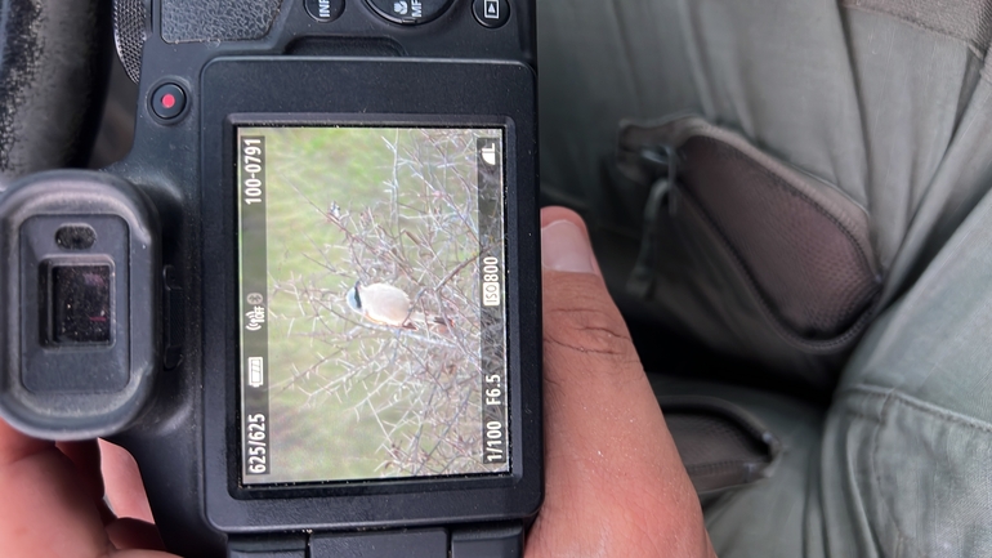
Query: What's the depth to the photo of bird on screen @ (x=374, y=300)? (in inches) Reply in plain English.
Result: That's 5.7 inches.
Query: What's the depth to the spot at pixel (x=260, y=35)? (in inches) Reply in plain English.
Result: That's 5.7 inches.
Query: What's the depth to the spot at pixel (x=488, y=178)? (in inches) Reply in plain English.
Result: That's 5.8 inches.
